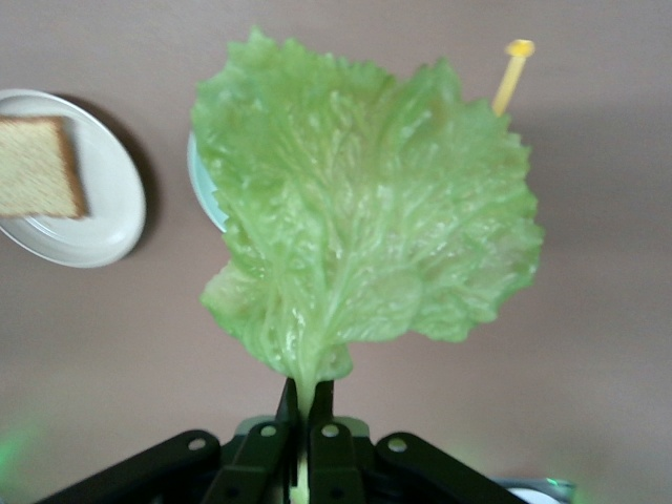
The leaf at [366, 210] has a depth from the camera of 0.131 m.
The distance between the lens and the spot at [623, 483] is 0.619 m.
The spot at [608, 110] lies at roughly 0.389 m from the camera.
The z-distance from the camera to the spot at [643, 454] is 0.589 m.
The camera's distance to the spot at [32, 137] comes out to 0.423 m.
The real-world distance between the leaf at [366, 210] and the spot at [32, 137] is approximately 0.455 m.
Relative to the spot at [529, 101], the spot at [39, 361] is further back by 0.213 m.
Looking through the camera, the spot at [541, 301] is about 0.489 m away.
